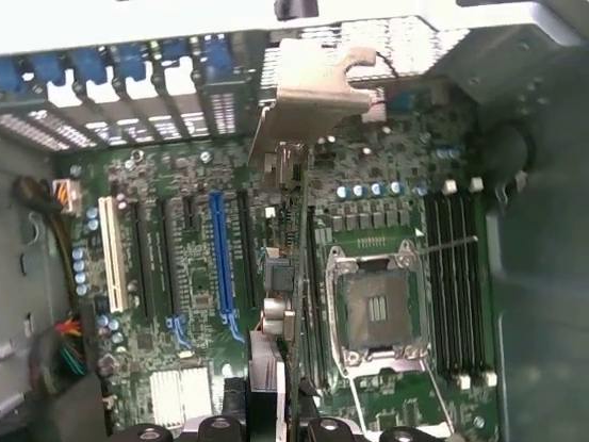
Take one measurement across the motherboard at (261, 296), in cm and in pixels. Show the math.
Actual size ≈ 30.7 cm
Endpoints: (96, 317), (488, 269)
Size in pixels = √((488 − 96)² + (317 − 269)²) = 395 px
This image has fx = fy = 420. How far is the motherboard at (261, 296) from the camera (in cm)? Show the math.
Distance from the camera = focal length × actual size ÷ size in pixels = 420 × 30.7 ÷ 395 = 32.6 cm
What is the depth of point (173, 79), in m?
0.21
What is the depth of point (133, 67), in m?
0.20
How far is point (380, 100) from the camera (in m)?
0.29
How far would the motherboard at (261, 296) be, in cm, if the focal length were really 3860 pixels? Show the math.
Distance from the camera = focal length × actual size ÷ size in pixels = 3860 × 30.7 ÷ 395 = 300.0 cm
